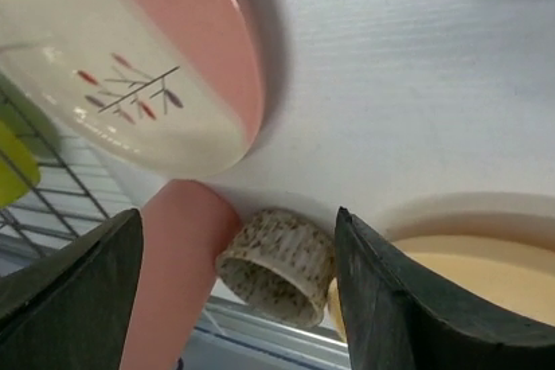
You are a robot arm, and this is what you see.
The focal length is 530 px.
Input: To bring the tiny speckled grey-brown cup seen at (x=276, y=264) into the middle of the view after focusing on the pink cup seen at (x=188, y=224), should I tell the operator to pan left or right? Format: JSON
Output: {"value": "right"}
Input: If x increases rightward in the image, is the image x of the pink cup seen at (x=188, y=224) minus the image x of the tiny speckled grey-brown cup seen at (x=276, y=264) negative or positive? Format: JSON
Output: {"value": "negative"}
